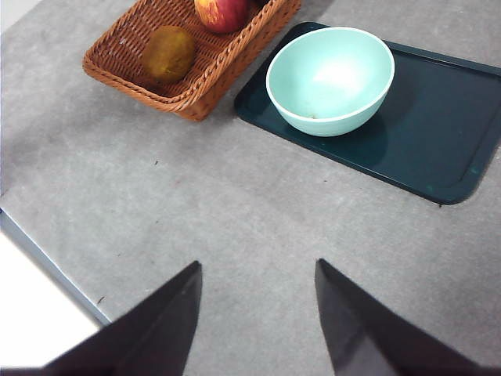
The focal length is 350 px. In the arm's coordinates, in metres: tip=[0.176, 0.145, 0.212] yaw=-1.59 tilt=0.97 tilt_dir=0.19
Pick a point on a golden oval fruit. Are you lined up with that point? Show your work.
Golden oval fruit: pixel (168, 53)
Where the gripper would land, going straight down: (325, 351)
Gap right in the picture ≈ -0.144 m
Gap up in the picture ≈ 0.313 m
Picture right, in the arm's axes = (cos(yaw), sin(yaw)) = (cos(-1.59), sin(-1.59)) = (-0.019, -1.000)
Picture up, in the arm's axes = (-sin(yaw), cos(yaw)) = (1.000, -0.019)
Move = gap right · picture right + gap up · picture up = -0.144 · (-0.019, -1.000) + 0.313 · (1.000, -0.019) = (0.316, 0.138) m
Goal = tip + move = (0.176, 0.145) + (0.316, 0.138) = (0.492, 0.283) m
Distance to move = √(0.316² + 0.138²) = 0.345 m
Lined up (within 0.02 m)? 0.345 ≥ 0.02, so no
